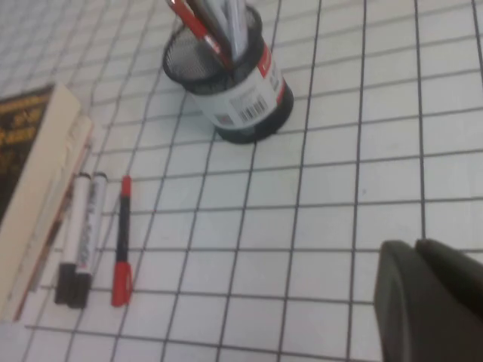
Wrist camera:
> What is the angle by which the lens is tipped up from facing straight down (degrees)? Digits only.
40
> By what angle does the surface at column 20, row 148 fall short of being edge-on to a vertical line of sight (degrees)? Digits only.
88
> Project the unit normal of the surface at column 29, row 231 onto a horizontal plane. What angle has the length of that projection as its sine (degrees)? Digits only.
87
